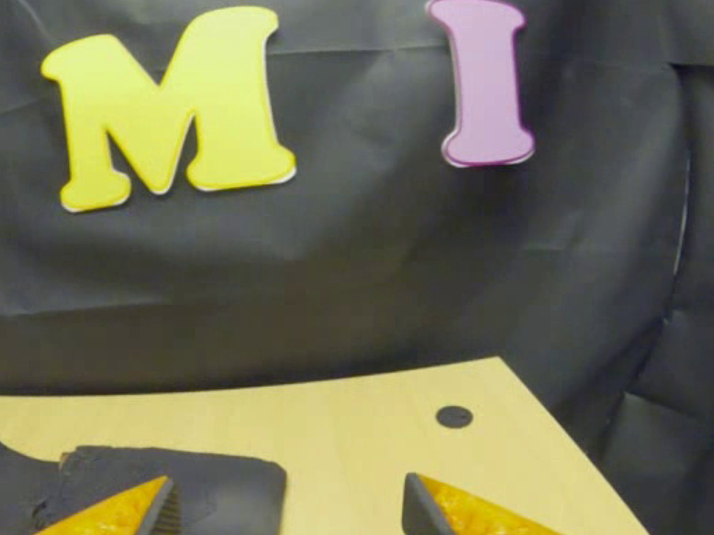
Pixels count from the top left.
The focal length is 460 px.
Q1. How far does the point at (576, 254) sit from the point at (268, 126)?
[a] 23 in
[b] 55 in
[c] 36 in
[d] 86 in
A1. [a]

Q2. What's the z-distance of the point at (283, 427) from the camera?
[a] 39 in
[b] 24 in
A2. [b]

Q3. Which one is deeper in the image, the point at (524, 88) or the point at (576, 254)?
[a] the point at (576, 254)
[b] the point at (524, 88)
A3. [a]

